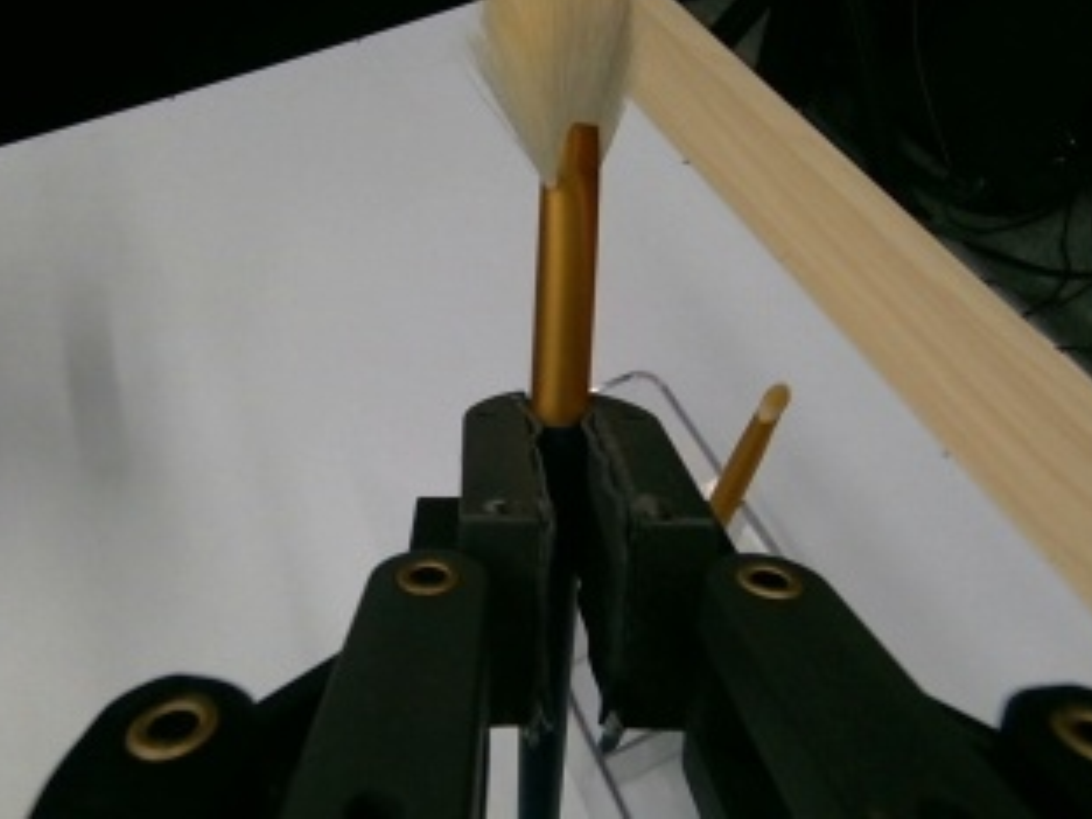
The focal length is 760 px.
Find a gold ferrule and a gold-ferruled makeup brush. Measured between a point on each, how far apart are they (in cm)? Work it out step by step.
Gold ferrule: pixel (568, 197), depth ≈ 9.0 cm
Gold-ferruled makeup brush: pixel (554, 40), depth ≈ 8.8 cm
Gap across the image ≈ 1.8 cm
Depth gap = 9.0 - 8.8 = 0.2 cm
Straight-line distance = √(gap across the image² + depth gap²) = √(1.8² + 0.2²) = 1.8 cm
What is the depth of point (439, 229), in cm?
39.4
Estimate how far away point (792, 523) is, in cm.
29.8
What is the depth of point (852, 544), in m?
0.292
